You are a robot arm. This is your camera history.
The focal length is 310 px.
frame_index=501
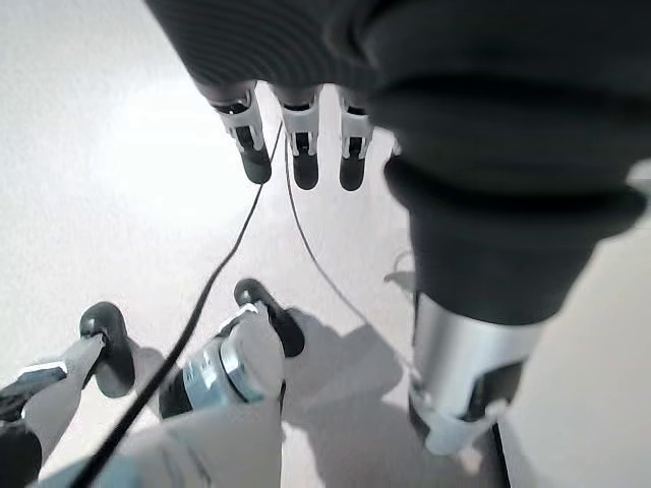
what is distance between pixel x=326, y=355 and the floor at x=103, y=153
616 mm
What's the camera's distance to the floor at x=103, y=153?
625 mm
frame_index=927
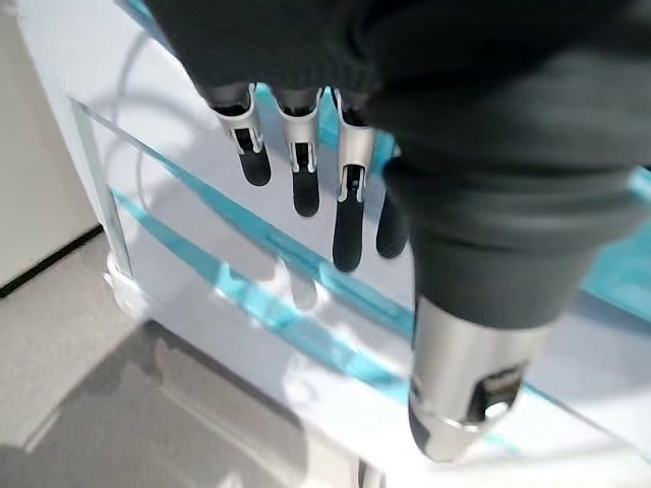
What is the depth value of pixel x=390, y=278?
222 mm
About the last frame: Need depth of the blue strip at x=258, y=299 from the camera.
324 mm
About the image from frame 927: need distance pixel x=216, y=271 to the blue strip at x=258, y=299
55 mm
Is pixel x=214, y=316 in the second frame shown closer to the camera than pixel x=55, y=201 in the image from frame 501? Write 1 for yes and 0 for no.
1
